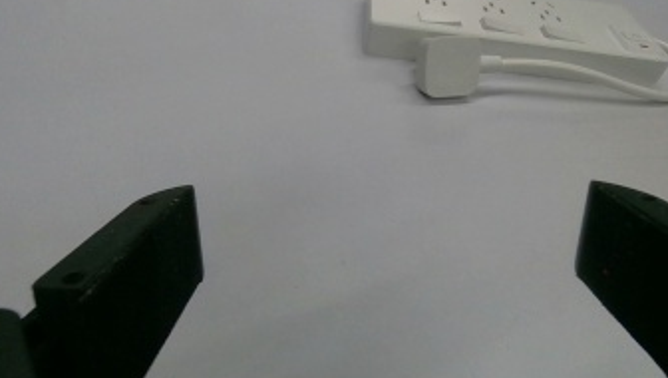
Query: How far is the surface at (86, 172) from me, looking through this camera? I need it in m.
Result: About 0.198 metres
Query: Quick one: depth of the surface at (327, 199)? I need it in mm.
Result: About 202 millimetres
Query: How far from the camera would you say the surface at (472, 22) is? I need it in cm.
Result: About 29.2 centimetres
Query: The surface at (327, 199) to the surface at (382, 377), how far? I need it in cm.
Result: About 8.2 centimetres
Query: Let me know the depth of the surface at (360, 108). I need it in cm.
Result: About 25.3 centimetres
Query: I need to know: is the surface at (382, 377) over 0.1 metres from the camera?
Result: Yes
